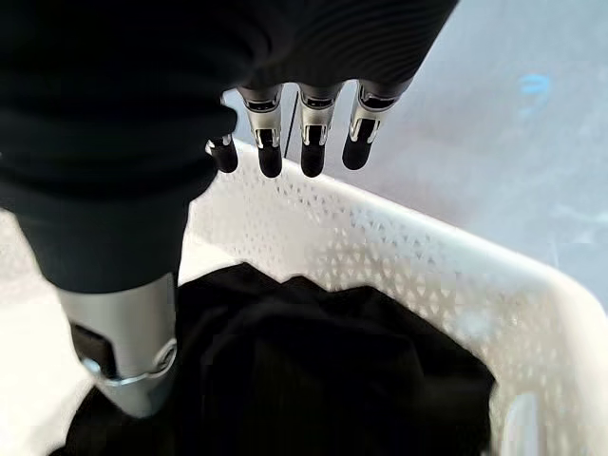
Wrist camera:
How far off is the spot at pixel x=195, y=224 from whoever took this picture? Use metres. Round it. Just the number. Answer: 0.36
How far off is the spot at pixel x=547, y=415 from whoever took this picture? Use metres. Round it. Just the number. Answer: 0.16
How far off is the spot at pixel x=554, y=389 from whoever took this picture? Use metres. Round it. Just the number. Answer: 0.17
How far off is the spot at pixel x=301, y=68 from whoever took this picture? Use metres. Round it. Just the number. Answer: 0.09
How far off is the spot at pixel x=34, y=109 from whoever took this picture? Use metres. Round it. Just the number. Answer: 0.04
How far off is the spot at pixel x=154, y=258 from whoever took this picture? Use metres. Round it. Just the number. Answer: 0.06
